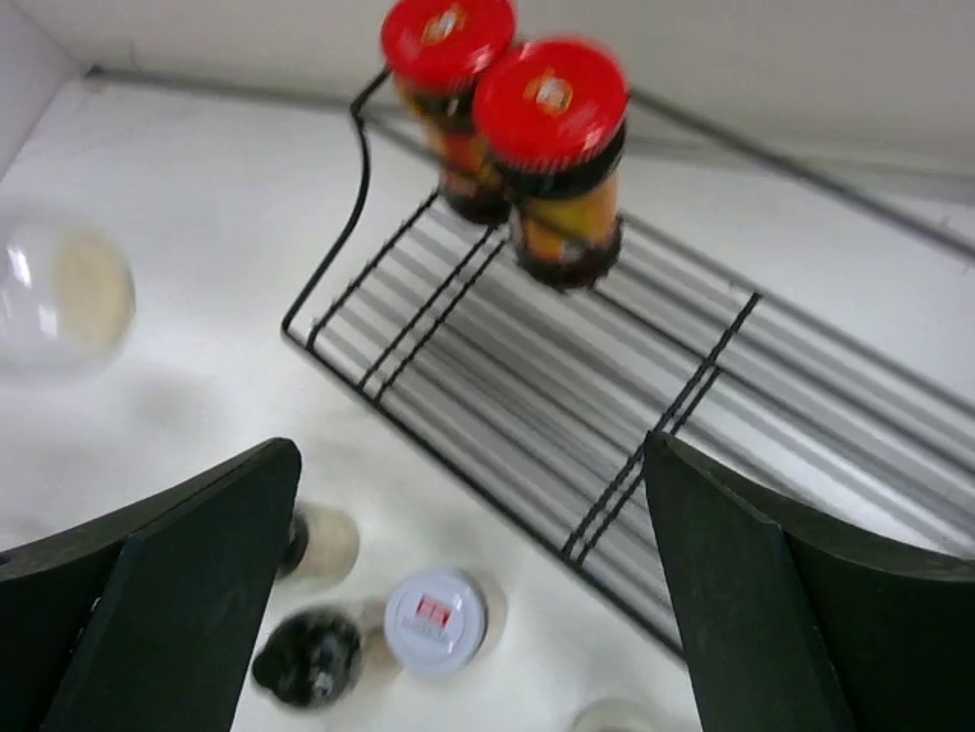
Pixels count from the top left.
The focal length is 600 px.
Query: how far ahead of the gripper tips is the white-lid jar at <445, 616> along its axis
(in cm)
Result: Close to 3.9cm.
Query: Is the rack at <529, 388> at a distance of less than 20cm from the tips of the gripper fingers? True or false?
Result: false
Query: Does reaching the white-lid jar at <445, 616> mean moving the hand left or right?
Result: Looks like left.
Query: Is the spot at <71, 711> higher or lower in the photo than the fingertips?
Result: In the photo, the spot at <71, 711> appears lower than the fingertips.
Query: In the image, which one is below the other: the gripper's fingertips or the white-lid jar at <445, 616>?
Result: The white-lid jar at <445, 616> appears below the gripper's fingertips in the image.
